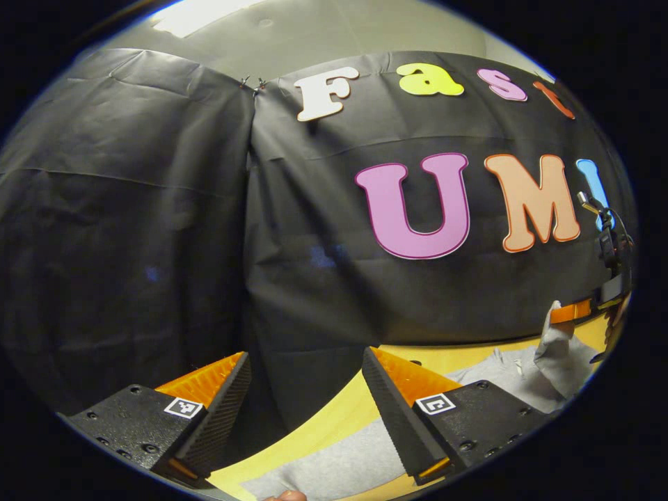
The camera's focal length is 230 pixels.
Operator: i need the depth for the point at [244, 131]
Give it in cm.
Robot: Roughly 66.6 centimetres from the viewpoint.
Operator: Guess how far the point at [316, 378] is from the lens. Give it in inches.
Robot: Its depth is about 26.0 inches.
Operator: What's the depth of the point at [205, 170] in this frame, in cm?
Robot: About 49.5 centimetres from the camera.
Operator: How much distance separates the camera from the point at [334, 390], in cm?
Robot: Roughly 65.2 centimetres.
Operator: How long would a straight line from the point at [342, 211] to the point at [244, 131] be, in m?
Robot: Approximately 0.503 metres.
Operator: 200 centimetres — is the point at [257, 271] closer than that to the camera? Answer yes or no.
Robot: Yes
